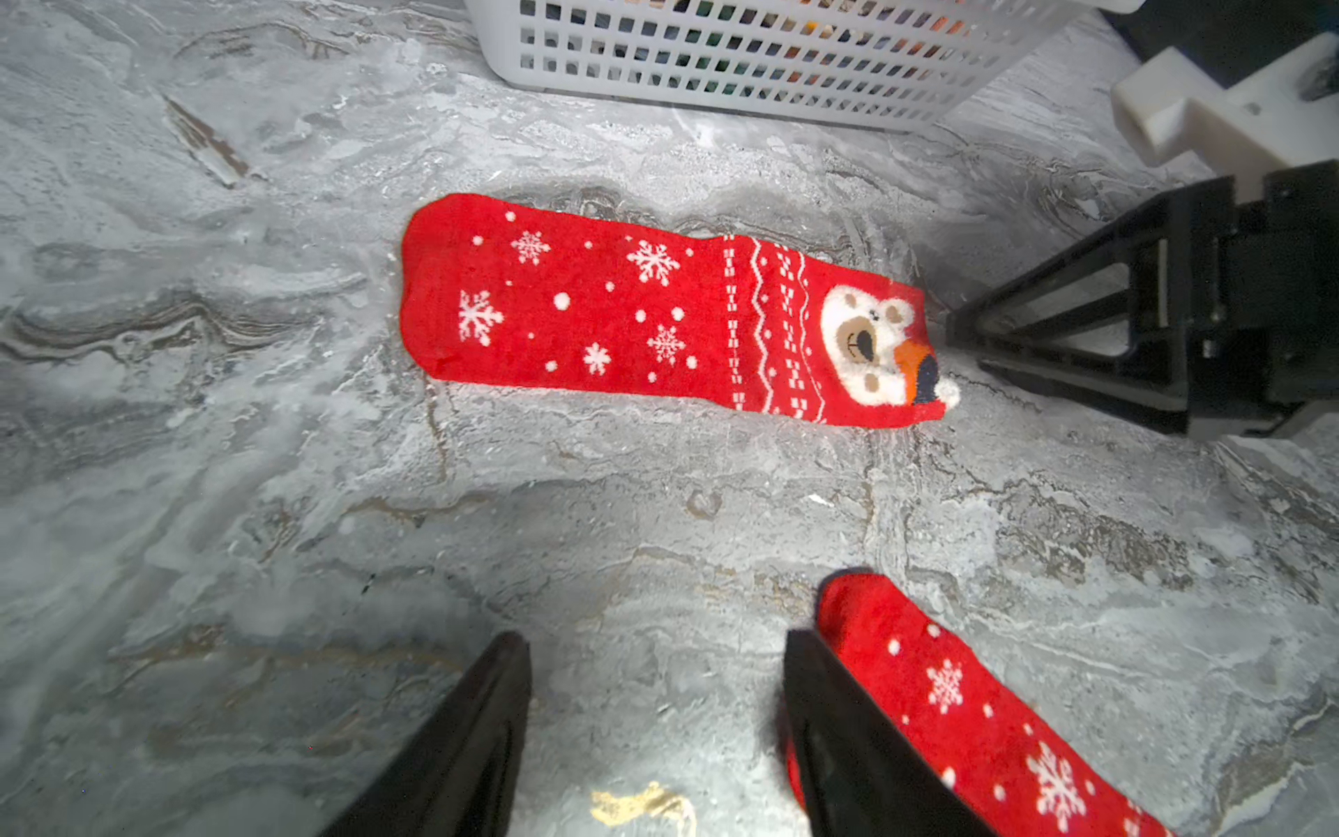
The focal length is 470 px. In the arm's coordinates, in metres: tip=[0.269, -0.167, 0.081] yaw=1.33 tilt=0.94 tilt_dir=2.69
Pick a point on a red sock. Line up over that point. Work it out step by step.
Red sock: at (555, 300)
Where the gripper would land: (604, 652)
Offset right in the picture ≈ -0.028 m
Offset up in the picture ≈ 0.123 m
Picture right, in the arm's axes = (cos(yaw), sin(yaw)) = (cos(1.33), sin(1.33)) = (0.238, 0.971)
Picture up, in the arm's axes = (-sin(yaw), cos(yaw)) = (-0.971, 0.238)
Move = offset right · picture right + offset up · picture up = -0.028 · (0.238, 0.971) + 0.123 · (-0.971, 0.238) = (-0.126, 0.002) m
Goal = tip + move = (0.269, -0.167) + (-0.126, 0.002) = (0.143, -0.165) m
Length of the move = √((-0.126)² + 0.002²) = 0.126 m
Lined up before the move (within 0.02 m)? 0.126 ≥ 0.02, so no
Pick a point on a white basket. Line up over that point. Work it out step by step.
White basket: at (848, 62)
Where the gripper would land: (604, 652)
Offset right in the picture ≈ 0.105 m
Offset up in the picture ≈ 0.253 m
Picture right, in the arm's axes = (cos(yaw), sin(yaw)) = (cos(1.33), sin(1.33)) = (0.238, 0.971)
Picture up, in the arm's axes = (-sin(yaw), cos(yaw)) = (-0.971, 0.238)
Move = offset right · picture right + offset up · picture up = 0.105 · (0.238, 0.971) + 0.253 · (-0.971, 0.238) = (-0.221, 0.162) m
Goal = tip + move = (0.269, -0.167) + (-0.221, 0.162) = (0.048, -0.005) m
Length of the move = √((-0.221)² + 0.162²) = 0.274 m
Lined up before the move (within 0.02 m)? 0.274 ≥ 0.02, so no
